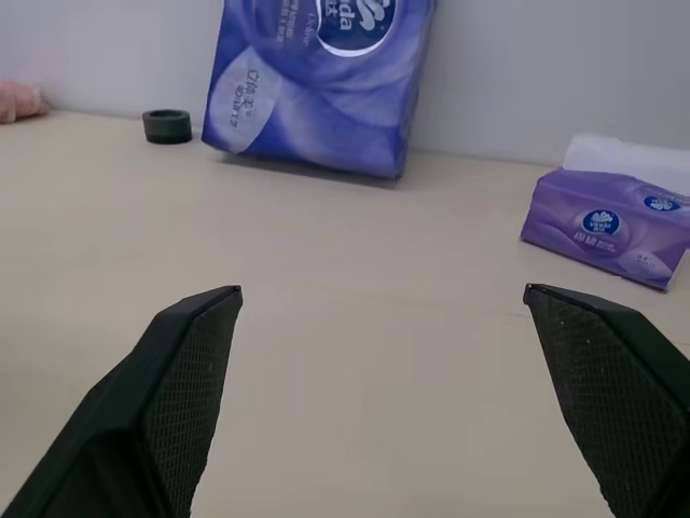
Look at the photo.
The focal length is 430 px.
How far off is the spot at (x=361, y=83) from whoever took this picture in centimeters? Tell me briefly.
Looks like 45.2cm.
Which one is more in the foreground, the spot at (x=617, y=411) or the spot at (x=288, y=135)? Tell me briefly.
The spot at (x=617, y=411) is nearer the lens.
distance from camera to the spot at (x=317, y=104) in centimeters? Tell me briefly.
The camera is 46.5cm from the spot at (x=317, y=104).
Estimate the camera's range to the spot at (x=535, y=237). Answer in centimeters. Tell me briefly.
Depth: 36.1cm.
